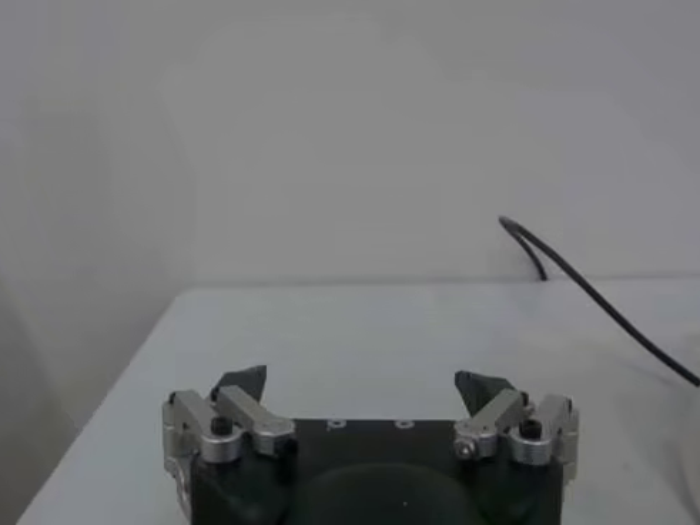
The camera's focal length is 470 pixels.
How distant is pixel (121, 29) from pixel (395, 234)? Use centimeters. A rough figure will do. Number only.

35

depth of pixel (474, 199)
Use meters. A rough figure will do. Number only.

0.54

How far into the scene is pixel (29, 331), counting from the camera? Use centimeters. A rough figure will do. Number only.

57

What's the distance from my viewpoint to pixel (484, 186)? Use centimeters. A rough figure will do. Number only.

53

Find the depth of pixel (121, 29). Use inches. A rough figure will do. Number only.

18

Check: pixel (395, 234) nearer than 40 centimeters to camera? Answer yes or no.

no

